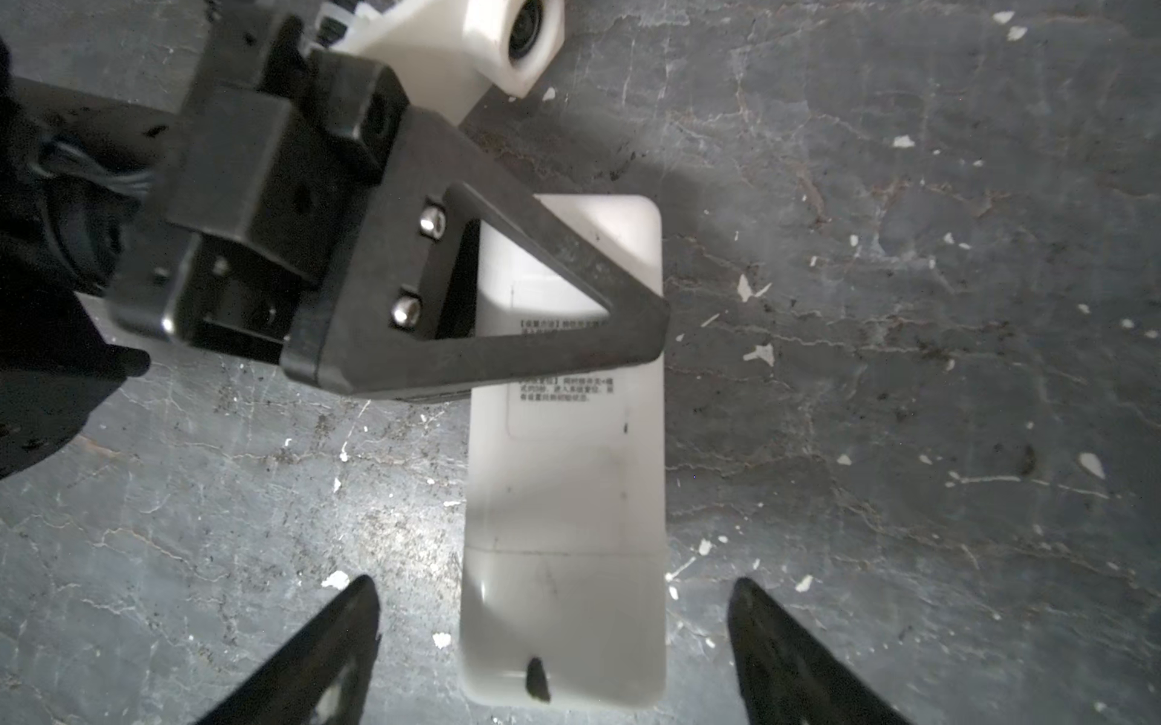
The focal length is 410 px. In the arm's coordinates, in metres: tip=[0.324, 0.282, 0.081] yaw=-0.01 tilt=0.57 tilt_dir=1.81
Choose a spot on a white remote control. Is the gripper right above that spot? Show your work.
White remote control: pixel (566, 490)
Where the gripper would land: (556, 581)
Error right in the picture ≈ 0.003 m
Error up in the picture ≈ 0.021 m
Picture right, in the arm's axes = (cos(yaw), sin(yaw)) = (cos(-0.01), sin(-0.01)) = (1.000, -0.010)
Picture up, in the arm's axes = (-sin(yaw), cos(yaw)) = (0.010, 1.000)
Move = error right · picture right + error up · picture up = 0.003 · (1.000, -0.010) + 0.021 · (0.010, 1.000) = (0.003, 0.021) m
Target = tip + move = (0.324, 0.282) + (0.003, 0.021) = (0.327, 0.303) m
Distance to move = √(0.003² + 0.021²) = 0.021 m
Lined up (within 0.02 m)? 0.021 ≥ 0.02, so no
